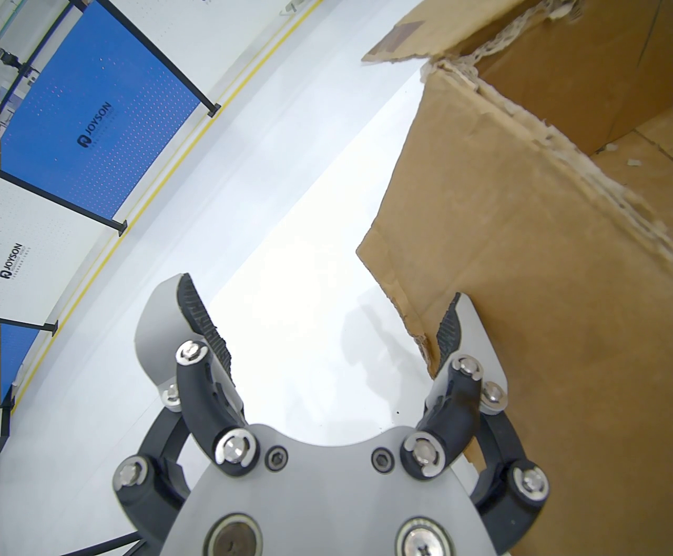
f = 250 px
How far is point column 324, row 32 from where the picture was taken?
Looks like 1.79 metres.
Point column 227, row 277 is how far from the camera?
It's about 1.43 metres away.
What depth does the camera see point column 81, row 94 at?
It's about 1.66 metres away.
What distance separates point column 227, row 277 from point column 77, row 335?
It comes to 1.86 metres.
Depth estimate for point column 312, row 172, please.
I'd say 1.37 metres.
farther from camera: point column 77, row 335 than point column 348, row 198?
yes
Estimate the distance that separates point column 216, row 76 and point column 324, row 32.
roughly 0.98 metres
